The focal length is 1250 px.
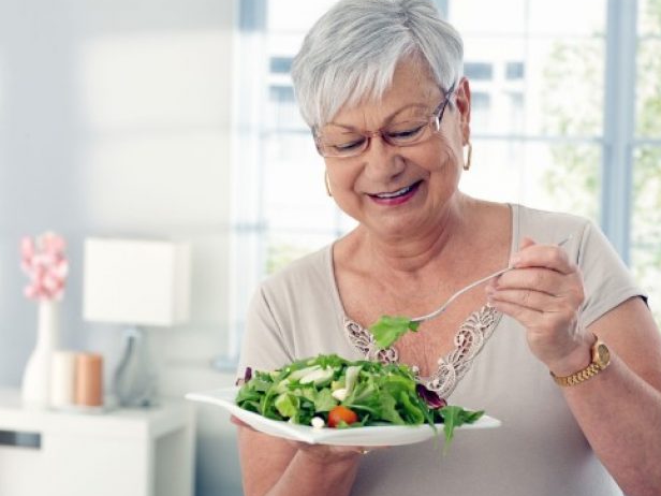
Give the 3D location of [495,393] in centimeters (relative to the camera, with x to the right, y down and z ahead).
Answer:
(23, 20, 172)

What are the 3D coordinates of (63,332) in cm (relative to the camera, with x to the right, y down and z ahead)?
(-101, 32, 473)

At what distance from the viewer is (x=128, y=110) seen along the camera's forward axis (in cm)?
466

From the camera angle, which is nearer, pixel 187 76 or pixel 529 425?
pixel 529 425

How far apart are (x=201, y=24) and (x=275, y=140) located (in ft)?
1.66

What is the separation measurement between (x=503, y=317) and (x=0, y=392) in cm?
324

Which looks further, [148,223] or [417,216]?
[148,223]

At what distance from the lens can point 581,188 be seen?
456 centimetres

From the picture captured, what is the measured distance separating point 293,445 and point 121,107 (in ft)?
10.3

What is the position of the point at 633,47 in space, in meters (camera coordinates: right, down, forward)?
(1.09, -0.72, 4.47)

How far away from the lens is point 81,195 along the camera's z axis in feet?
15.5

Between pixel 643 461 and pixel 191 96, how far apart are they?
10.7 ft

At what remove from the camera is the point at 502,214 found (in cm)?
187

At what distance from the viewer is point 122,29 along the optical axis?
183 inches

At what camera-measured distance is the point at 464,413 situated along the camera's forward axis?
5.04 ft

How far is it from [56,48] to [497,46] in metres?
1.66

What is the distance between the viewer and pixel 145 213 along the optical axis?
465 centimetres

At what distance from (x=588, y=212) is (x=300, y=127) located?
3.64 feet

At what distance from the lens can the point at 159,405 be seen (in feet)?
14.5

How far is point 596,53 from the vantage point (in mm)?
4519

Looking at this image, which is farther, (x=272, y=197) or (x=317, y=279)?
(x=272, y=197)
